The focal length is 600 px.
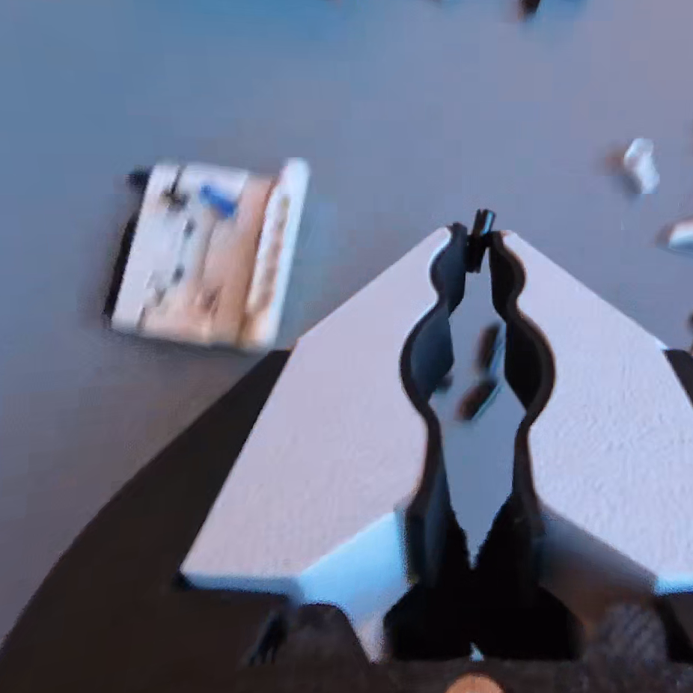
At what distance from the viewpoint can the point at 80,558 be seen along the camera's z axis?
7.6 centimetres

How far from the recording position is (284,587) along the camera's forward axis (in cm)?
6.9

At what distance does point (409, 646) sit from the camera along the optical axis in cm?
18.5

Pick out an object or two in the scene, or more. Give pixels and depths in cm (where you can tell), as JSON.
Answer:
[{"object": "small black pin", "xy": [480, 226]}, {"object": "tan panel", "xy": [209, 256], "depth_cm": 21.1}]

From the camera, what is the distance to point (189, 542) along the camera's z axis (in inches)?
2.96

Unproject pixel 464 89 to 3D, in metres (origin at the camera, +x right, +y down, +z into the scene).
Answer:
(0.044, -0.093, 0.207)

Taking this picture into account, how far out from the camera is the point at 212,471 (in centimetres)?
8.3

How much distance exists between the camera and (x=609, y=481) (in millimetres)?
70

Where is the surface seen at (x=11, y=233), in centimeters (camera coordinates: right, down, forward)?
(-10.8, -4.0, 23.6)

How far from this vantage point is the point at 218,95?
8.93 inches

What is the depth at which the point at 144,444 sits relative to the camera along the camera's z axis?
0.216 m
